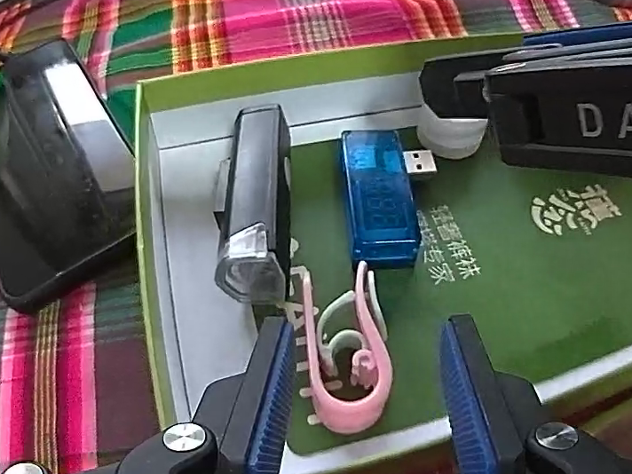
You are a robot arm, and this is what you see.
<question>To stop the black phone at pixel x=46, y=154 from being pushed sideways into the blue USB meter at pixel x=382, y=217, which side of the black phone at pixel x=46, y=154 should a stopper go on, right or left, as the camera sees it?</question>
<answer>right</answer>
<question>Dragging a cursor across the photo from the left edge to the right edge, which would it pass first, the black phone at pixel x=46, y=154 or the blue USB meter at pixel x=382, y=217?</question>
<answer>the black phone</answer>
